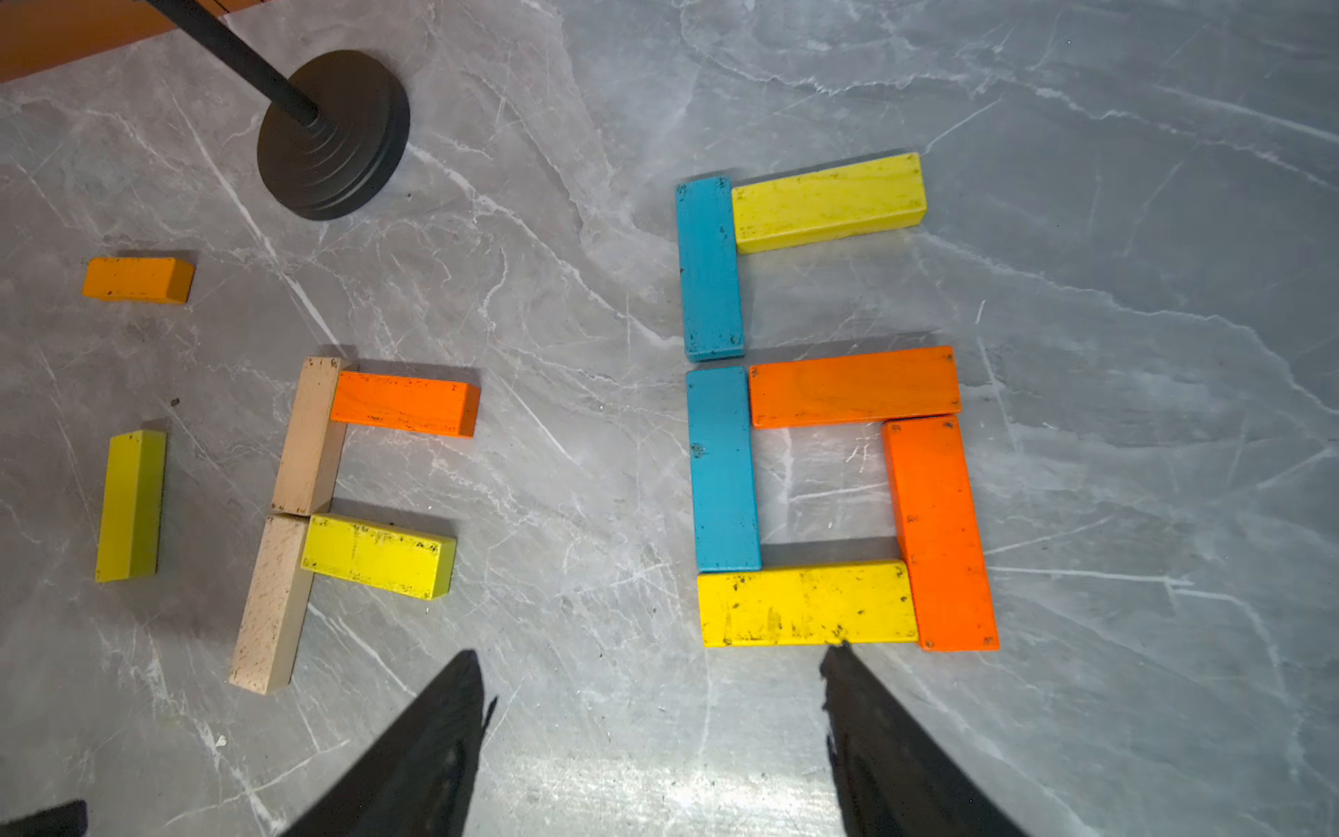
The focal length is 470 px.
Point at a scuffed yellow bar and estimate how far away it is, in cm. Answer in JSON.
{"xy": [379, 555], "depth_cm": 26.0}
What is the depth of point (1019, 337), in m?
0.218
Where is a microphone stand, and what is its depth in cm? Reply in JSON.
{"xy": [334, 134], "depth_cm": 31.4}
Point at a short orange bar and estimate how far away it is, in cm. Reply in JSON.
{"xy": [404, 402], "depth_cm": 27.3}
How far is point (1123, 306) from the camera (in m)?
0.210
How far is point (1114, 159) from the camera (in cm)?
22.1
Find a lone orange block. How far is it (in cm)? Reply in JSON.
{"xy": [137, 279], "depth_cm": 34.5}
